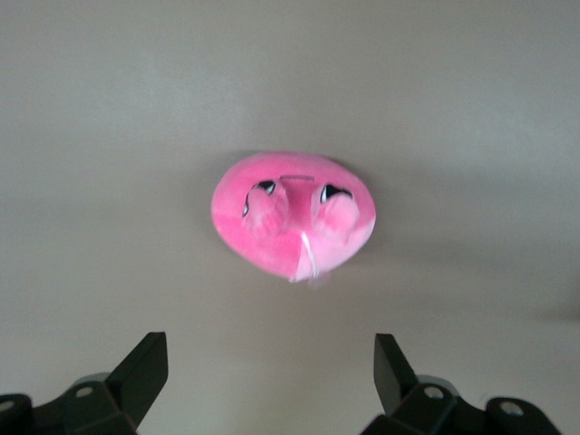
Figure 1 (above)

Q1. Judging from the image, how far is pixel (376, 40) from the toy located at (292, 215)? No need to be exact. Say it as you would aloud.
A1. twenty-six centimetres

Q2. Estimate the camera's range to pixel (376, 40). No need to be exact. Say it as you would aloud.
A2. forty-four centimetres

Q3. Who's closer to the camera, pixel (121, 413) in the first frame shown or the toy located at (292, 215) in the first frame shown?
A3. pixel (121, 413) in the first frame shown

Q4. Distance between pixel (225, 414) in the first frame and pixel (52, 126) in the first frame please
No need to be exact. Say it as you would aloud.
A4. fifty centimetres

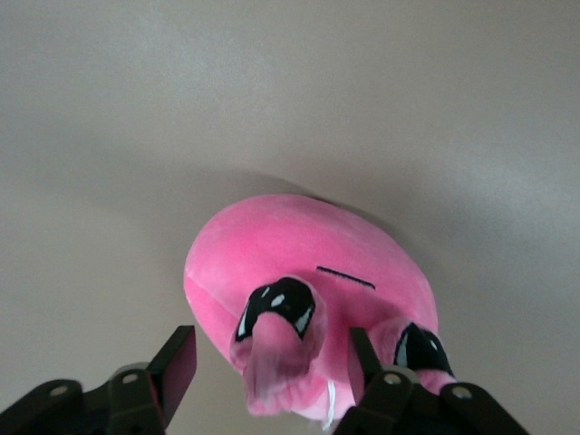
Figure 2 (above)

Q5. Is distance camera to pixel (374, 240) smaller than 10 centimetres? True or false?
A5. false

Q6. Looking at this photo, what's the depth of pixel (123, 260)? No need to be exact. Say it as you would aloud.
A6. thirty-three centimetres

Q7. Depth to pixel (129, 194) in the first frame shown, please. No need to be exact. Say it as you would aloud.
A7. forty-nine centimetres

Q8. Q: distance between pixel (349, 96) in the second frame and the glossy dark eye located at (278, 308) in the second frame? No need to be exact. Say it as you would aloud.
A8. twenty centimetres

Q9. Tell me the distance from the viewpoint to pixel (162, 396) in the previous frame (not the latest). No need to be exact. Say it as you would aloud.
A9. fifty-six centimetres

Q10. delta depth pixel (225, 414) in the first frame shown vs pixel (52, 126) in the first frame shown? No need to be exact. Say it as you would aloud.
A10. ten centimetres

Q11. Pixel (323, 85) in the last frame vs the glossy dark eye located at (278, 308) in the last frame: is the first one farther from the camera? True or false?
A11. true

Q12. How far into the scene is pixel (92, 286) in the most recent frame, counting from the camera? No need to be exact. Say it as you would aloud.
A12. thirty-four centimetres

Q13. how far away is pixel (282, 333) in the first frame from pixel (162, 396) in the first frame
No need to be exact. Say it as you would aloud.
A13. twenty-three centimetres

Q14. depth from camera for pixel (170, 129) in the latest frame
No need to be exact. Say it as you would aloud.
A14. thirty centimetres

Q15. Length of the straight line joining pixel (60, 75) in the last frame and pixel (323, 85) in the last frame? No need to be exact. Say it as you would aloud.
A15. twenty-two centimetres

